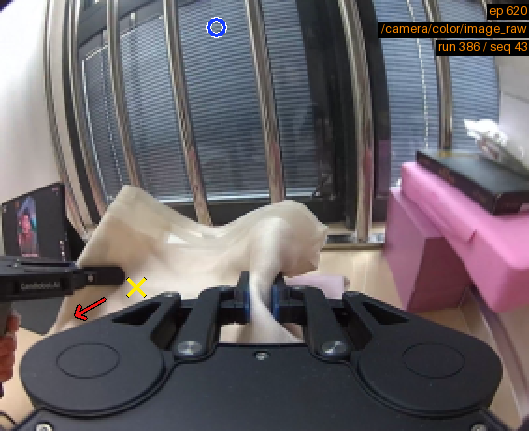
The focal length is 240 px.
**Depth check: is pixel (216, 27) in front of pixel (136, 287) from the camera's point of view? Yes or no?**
No.

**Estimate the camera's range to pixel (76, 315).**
Approximately 16.2 cm.

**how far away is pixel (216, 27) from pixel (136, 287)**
Approximately 43.3 cm.

